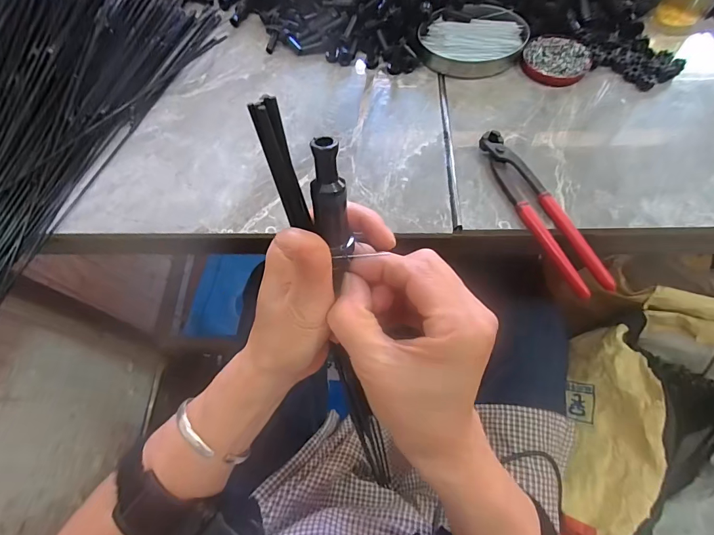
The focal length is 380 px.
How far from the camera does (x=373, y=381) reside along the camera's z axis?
0.659ft

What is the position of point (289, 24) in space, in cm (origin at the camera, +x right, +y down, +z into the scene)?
(-9.2, -33.1, 51.8)

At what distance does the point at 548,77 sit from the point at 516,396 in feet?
1.281

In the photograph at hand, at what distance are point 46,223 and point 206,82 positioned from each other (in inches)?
9.98

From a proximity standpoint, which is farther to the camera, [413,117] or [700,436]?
[700,436]

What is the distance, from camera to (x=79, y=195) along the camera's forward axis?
428 millimetres

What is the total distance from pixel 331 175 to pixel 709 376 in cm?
72.6

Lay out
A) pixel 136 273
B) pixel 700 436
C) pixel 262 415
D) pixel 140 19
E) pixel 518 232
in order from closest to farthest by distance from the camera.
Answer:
pixel 262 415
pixel 518 232
pixel 140 19
pixel 700 436
pixel 136 273

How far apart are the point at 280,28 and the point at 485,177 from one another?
0.347 m

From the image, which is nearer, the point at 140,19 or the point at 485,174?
the point at 485,174

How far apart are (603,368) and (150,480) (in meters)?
0.511

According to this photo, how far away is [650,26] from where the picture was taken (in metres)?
0.502

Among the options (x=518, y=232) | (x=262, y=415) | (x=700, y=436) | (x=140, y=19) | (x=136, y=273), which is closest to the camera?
(x=262, y=415)

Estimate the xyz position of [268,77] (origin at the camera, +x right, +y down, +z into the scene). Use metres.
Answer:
(-0.116, -0.249, 0.497)

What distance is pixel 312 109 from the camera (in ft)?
1.548

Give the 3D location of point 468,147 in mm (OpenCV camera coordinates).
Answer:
(127, -137, 433)

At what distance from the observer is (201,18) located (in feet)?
1.785

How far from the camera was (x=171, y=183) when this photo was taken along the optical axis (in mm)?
433

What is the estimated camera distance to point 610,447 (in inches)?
18.50

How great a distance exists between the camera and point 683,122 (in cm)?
43.5

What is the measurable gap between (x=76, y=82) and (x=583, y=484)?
779 mm

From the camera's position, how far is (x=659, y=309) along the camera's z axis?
1.666ft

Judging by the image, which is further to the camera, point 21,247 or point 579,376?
point 579,376
